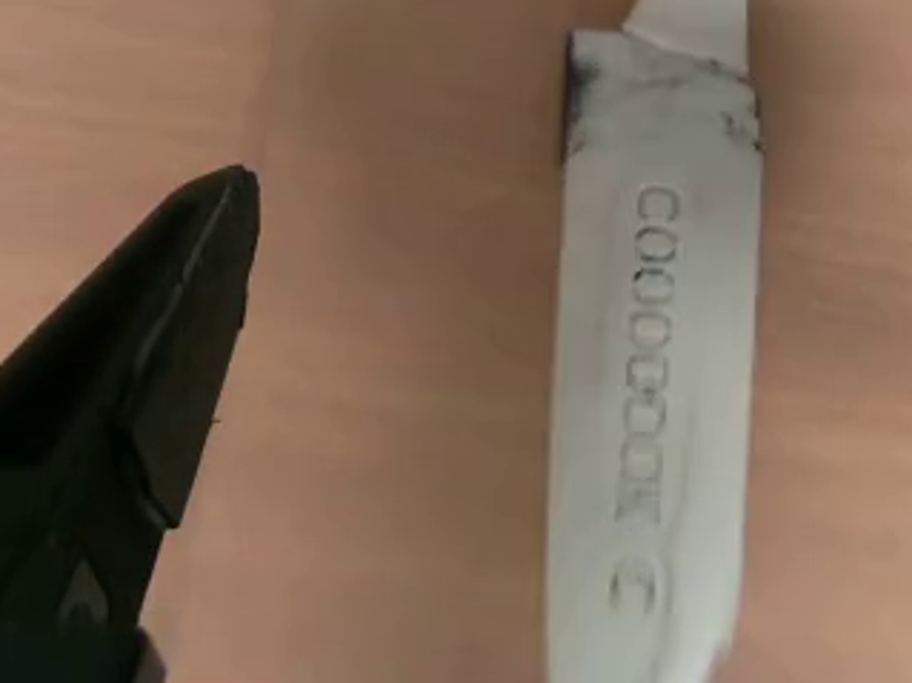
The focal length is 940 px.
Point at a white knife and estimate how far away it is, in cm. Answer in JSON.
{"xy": [667, 167], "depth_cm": 18.1}
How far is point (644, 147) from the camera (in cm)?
18.2
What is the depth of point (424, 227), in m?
0.20
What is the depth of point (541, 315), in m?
0.20
